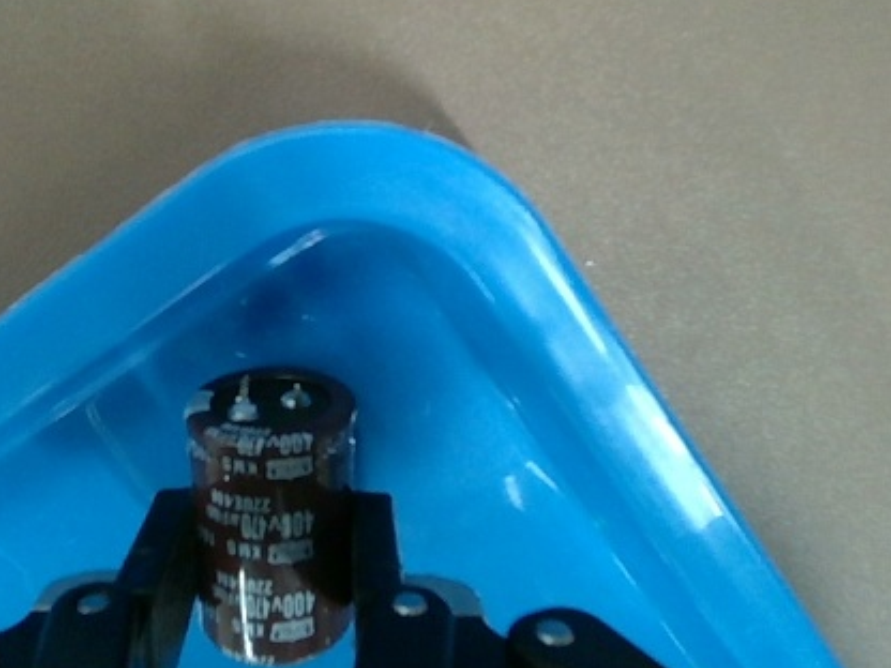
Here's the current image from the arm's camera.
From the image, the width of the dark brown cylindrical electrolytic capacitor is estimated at 1.0 in.
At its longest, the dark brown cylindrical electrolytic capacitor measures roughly 2.0 in.
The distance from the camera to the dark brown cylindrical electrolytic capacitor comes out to 5.3 in.
